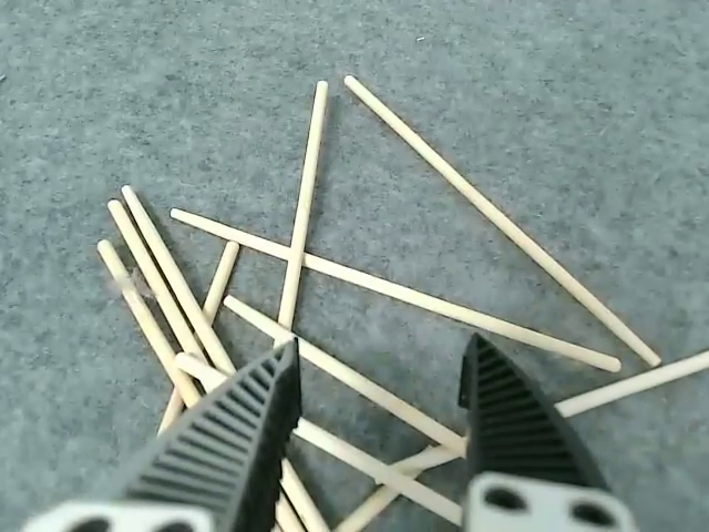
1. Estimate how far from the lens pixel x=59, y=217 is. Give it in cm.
about 17.8 cm
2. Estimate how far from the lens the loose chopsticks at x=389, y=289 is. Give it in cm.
about 16.8 cm
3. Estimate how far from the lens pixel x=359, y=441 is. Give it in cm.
about 15.8 cm
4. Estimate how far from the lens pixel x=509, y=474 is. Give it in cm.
about 8.0 cm
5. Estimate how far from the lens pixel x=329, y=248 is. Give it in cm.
about 17.2 cm
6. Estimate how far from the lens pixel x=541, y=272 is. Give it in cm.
about 17.1 cm
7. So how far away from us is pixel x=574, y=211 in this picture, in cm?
about 17.6 cm
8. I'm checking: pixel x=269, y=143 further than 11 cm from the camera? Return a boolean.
true
